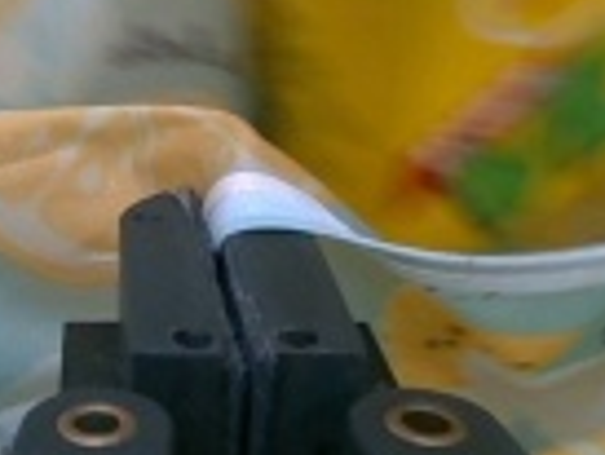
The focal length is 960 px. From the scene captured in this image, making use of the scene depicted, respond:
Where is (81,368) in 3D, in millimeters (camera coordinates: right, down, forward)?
(-20, 13, 85)

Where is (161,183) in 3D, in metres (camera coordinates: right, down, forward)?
(-0.019, -0.006, 0.125)

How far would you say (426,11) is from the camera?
109mm

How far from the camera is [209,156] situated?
0.122 m

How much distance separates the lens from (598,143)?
134 mm

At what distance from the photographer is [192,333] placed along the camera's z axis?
8.2cm

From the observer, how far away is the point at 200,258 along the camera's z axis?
0.094 meters

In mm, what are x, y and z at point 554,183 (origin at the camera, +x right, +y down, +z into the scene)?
(32, -6, 135)

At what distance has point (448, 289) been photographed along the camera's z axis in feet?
0.399

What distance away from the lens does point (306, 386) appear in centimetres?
8.0

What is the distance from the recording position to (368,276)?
0.389 ft

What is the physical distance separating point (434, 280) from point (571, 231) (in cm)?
4.8

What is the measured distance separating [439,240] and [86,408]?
0.069 metres

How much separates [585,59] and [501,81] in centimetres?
1.3

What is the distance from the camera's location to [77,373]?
0.277 ft
